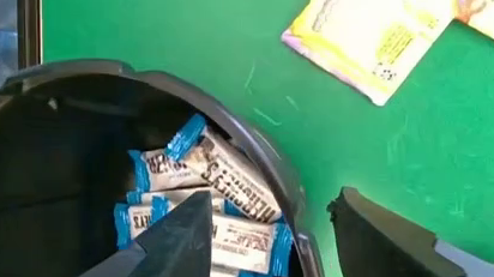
tool tip to the yellow candy packet at 371,23, in tool frame
Measure in cm.
6.9 cm to the right; 3.9 cm up; 14.9 cm forward
would 4.5 cm of forward travel leave the gripper short of the black bucket at 26,180
yes
